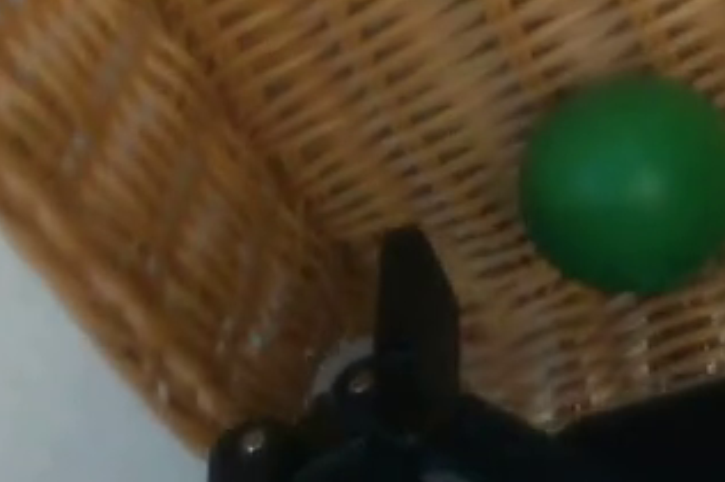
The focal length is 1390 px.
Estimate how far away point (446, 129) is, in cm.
29.8
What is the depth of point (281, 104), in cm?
29.4
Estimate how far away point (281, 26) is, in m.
0.28
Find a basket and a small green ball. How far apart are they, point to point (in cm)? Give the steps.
Basket: pixel (219, 33), depth ≈ 28.4 cm
Small green ball: pixel (636, 187), depth ≈ 27.2 cm
Gap across the image ≈ 9.0 cm
Depth gap = 28.4 - 27.2 = 1.2 cm
Distance = sqrt(gap across the image^2 + depth gap^2) = sqrt(9.0^2 + 1.2^2) = 9.1 cm
